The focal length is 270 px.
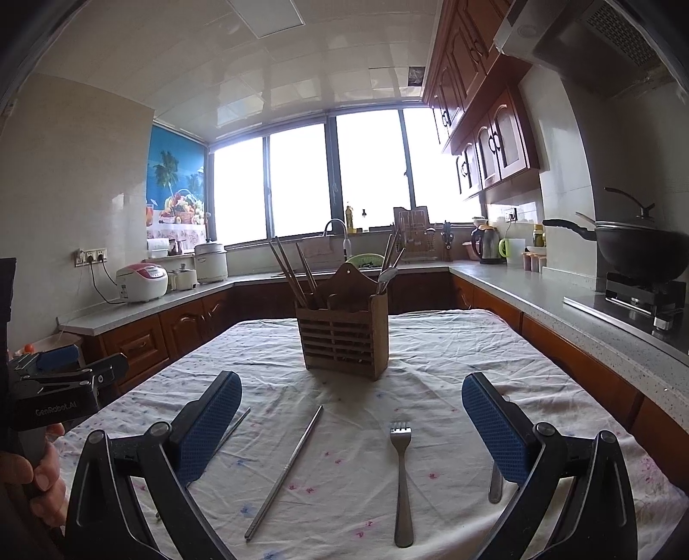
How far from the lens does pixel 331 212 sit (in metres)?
2.316

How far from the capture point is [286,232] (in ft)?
7.988

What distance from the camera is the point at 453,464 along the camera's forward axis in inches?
8.43

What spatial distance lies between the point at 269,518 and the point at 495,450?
209 mm

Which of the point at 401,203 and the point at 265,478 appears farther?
the point at 401,203

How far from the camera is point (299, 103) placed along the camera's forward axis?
1896mm

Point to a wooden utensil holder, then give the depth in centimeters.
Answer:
[344, 340], 43.2 centimeters

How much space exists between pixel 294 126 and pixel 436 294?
6.764ft

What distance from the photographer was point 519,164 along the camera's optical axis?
2.951 feet

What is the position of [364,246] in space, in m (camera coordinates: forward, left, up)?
(2.116, -0.114, 0.400)

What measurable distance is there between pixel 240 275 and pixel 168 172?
47.52 inches

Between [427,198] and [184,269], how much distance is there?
2029 millimetres

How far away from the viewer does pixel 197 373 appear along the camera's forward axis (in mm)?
462

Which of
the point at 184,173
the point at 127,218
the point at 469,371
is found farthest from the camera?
the point at 184,173

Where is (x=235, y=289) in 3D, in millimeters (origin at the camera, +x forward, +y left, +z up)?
(1748, 802, 47)

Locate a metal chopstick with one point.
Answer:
(286, 469)

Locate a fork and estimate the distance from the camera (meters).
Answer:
(401,469), 0.221 meters

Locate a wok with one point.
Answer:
(637,250)

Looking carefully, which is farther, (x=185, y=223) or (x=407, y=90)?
(x=185, y=223)

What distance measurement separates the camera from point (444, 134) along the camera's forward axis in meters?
1.653

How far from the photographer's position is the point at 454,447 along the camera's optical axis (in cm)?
24.0
